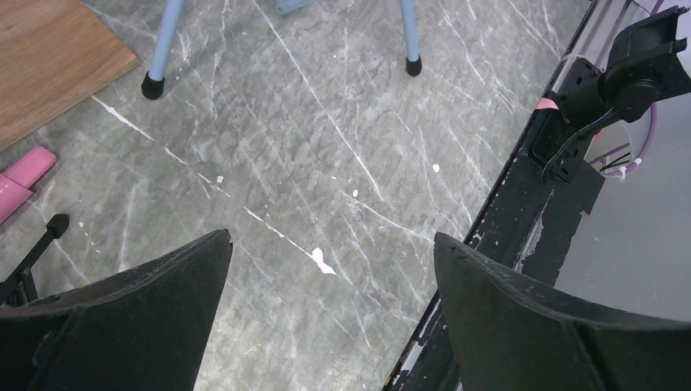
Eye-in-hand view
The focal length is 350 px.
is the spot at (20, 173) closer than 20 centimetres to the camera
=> No.
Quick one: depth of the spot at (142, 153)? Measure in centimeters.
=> 34.7 centimetres.
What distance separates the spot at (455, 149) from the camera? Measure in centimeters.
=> 43.3 centimetres.
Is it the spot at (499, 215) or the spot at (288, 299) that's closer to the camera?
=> The spot at (288, 299).
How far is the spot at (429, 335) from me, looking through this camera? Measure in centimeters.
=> 36.8 centimetres.
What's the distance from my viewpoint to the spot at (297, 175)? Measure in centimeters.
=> 37.8 centimetres.
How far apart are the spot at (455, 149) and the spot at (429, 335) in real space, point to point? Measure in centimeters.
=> 21.9 centimetres.
